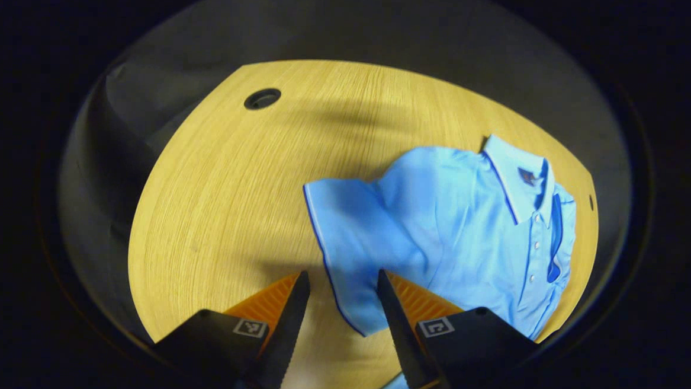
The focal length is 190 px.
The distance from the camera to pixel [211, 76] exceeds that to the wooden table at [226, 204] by 85 millimeters.
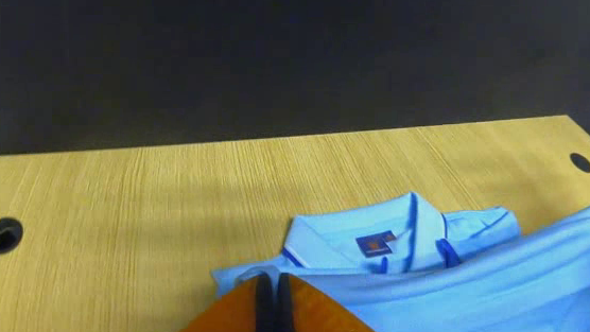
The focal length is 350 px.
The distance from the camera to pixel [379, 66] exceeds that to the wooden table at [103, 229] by 54 millimeters.
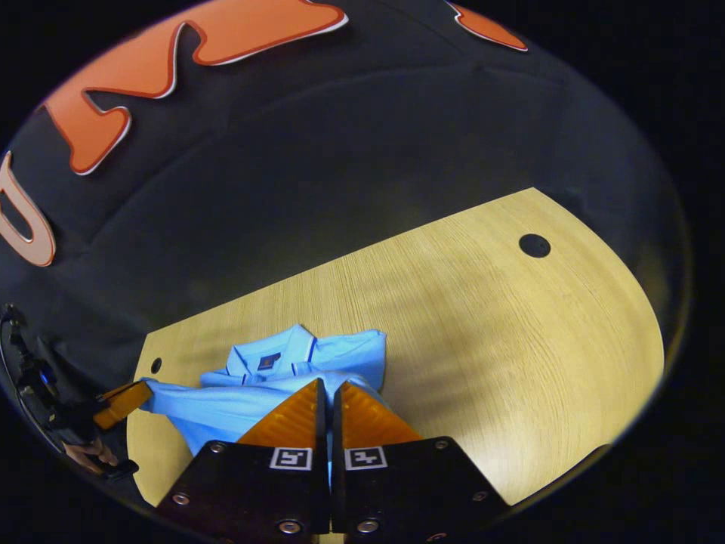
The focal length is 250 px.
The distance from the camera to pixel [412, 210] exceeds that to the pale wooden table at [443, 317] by 79 millimeters.
